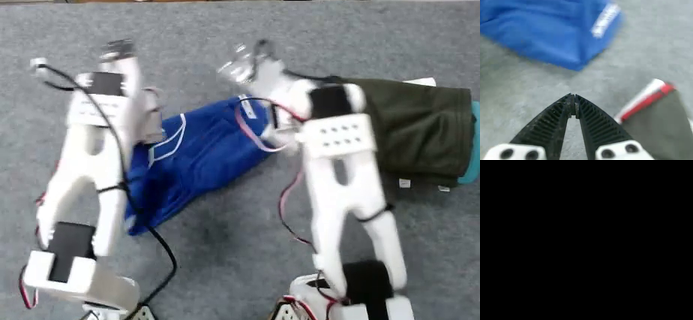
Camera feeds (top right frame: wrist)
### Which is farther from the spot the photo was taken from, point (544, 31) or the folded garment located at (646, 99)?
The folded garment located at (646, 99)

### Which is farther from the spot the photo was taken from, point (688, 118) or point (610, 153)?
Point (688, 118)

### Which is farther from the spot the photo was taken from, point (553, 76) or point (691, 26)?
Point (691, 26)

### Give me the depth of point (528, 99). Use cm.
23.5 centimeters

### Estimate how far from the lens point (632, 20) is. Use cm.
24.8 centimeters

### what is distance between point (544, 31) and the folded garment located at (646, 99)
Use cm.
19.1 centimeters

